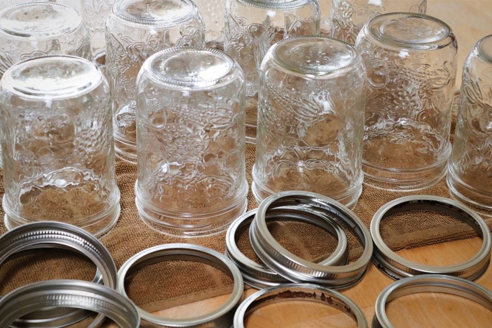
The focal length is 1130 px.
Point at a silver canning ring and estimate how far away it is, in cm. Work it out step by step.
Pixel: (281, 214)
Edge pixels: (227, 255), (341, 228)
Size in pixels = √((341 − 227)² + (255 − 228)²) = 117 px
Real size ≈ 8.7 cm
Distance from the camera = focal length × real size ÷ size in pixels = 1130 × 8.7 ÷ 117 = 84.0 cm
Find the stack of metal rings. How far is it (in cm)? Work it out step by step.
Pixel: (288, 260)
Edge pixels: (226, 240), (371, 244)
Size in pixels = √((371 − 226)² + (244 − 240)²) = 145 px
Real size ≈ 10.6 cm
Distance from the camera = focal length × real size ÷ size in pixels = 1130 × 10.6 ÷ 145 = 82.6 cm
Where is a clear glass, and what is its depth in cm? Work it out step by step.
Pixel: (190, 141)
Edge pixels: (190, 236), (191, 48)
Size in pixels = √((191 − 190)² + (236 − 48)²) = 188 px
Real size ≈ 14.0 cm
Distance from the camera = focal length × real size ÷ size in pixels = 1130 × 14.0 ÷ 188 = 84.1 cm
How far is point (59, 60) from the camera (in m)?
0.824
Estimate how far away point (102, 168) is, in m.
0.855
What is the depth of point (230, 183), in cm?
86.4
